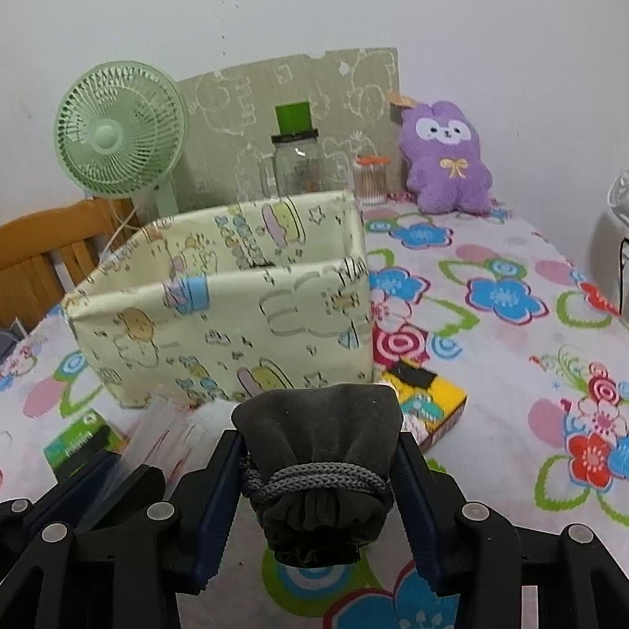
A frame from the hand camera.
**Question:** Between the dark grey drawstring pouch at x=321, y=449 and the green lid at x=291, y=115, which is nearer the lens?
**Answer:** The dark grey drawstring pouch

**Question:** Tell me the width of the dark grey drawstring pouch at x=321, y=449 in the real world.
**Answer:** Approximately 4.2 centimetres

**Question:** If you stretched a string from the mint-green desk fan at x=122, y=120 straight to the green lid at x=291, y=115, how long would it be?
**Answer:** Approximately 24.0 centimetres

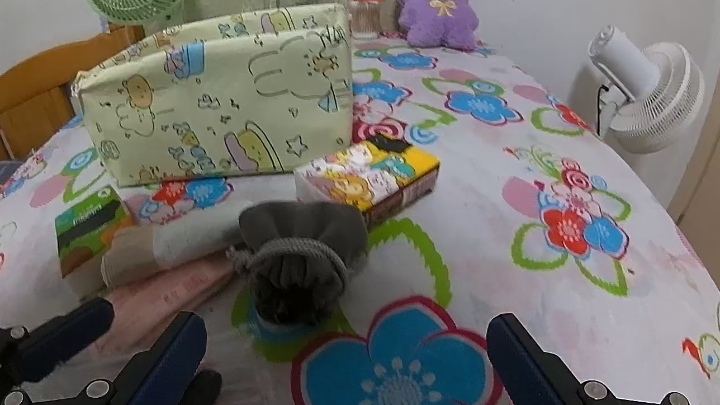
**Question:** Between the cartoon-printed box at x=253, y=91 and the dark grey drawstring pouch at x=303, y=253, which is nearer the lens?
**Answer:** The dark grey drawstring pouch

**Question:** If you stretched a string from the dark grey drawstring pouch at x=303, y=253 straight to the cartoon-printed box at x=253, y=91, how long would it be?
**Answer:** Approximately 11.4 centimetres

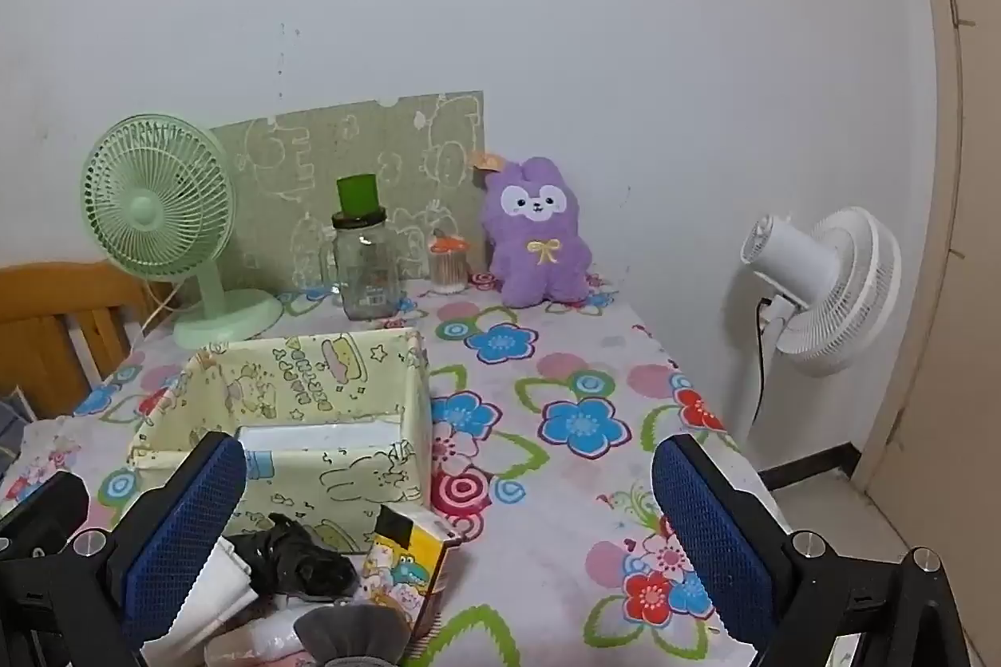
**Question:** If you stretched a string from the green patterned board at x=290, y=159 straight to the purple plush rabbit at x=542, y=260, how long would it be?
**Answer:** Approximately 40.5 centimetres

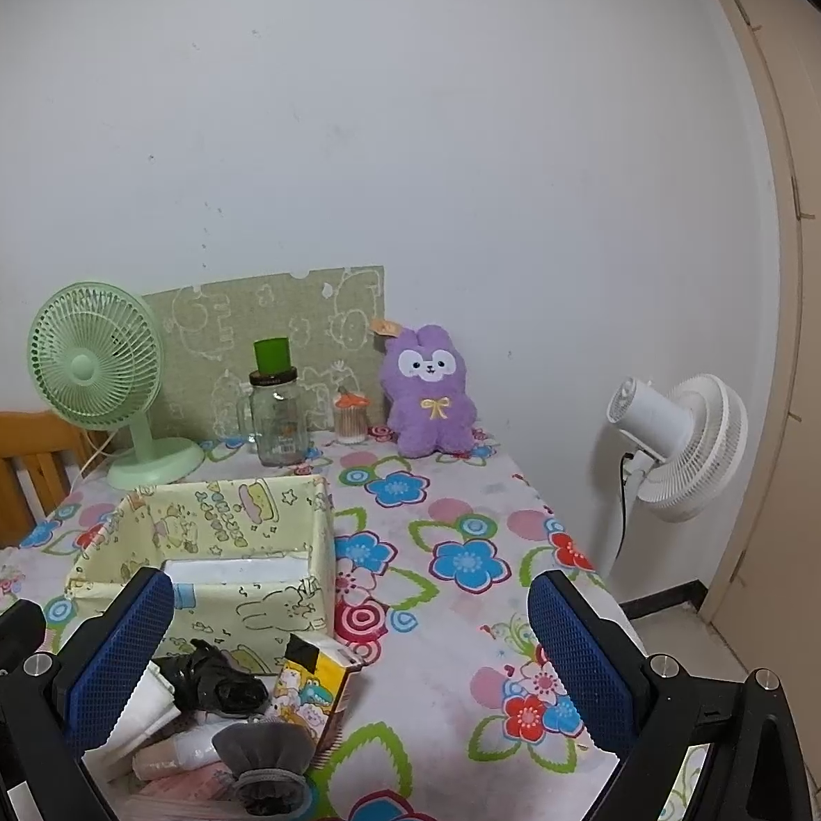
**Question:** If you stretched a string from the white floor fan at x=691, y=431 straight to the purple plush rabbit at x=432, y=415, how long would it be?
**Answer:** Approximately 48.2 centimetres

